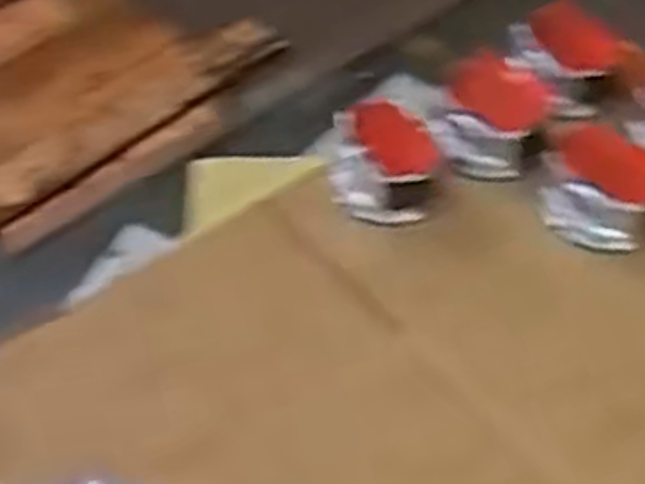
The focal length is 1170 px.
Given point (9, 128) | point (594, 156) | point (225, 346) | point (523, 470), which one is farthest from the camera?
point (9, 128)

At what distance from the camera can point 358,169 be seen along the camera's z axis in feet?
2.238

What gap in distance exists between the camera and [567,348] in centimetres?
63.5

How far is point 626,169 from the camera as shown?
71.5cm

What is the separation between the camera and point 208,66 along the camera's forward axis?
5.690 feet

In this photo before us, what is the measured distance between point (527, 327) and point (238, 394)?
0.162 metres

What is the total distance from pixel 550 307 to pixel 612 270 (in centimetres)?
4.7

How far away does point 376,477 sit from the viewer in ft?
1.930

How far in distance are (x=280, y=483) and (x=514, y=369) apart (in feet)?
0.455

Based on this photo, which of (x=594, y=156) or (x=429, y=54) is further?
(x=429, y=54)

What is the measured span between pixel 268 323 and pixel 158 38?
1263 millimetres

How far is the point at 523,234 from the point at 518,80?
0.104 m

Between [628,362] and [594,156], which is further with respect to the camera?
[594,156]

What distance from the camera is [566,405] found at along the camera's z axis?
61.3 centimetres

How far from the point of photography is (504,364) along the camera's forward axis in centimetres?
62.9

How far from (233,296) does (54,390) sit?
111mm

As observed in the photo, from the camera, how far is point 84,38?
1.876 m

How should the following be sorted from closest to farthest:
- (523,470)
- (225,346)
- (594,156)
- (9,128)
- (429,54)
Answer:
(523,470) → (225,346) → (594,156) → (429,54) → (9,128)

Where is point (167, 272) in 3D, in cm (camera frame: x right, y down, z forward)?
(-9.0, 1.7, 69.2)

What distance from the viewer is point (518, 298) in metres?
0.660

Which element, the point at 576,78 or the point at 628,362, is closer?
the point at 628,362

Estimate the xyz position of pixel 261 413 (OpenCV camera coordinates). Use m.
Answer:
(-0.031, 0.088, 0.611)

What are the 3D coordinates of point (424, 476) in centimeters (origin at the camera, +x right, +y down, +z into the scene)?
(5.1, 11.6, 58.8)
